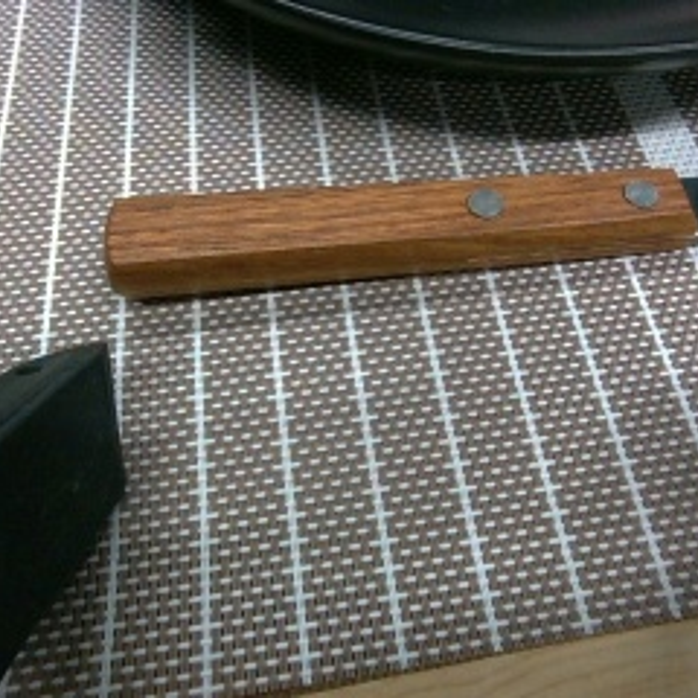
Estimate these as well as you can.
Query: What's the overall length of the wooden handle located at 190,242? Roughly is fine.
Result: 96 mm
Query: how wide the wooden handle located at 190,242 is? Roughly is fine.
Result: 15 mm
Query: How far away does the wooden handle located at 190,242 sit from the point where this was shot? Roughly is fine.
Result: 98 mm
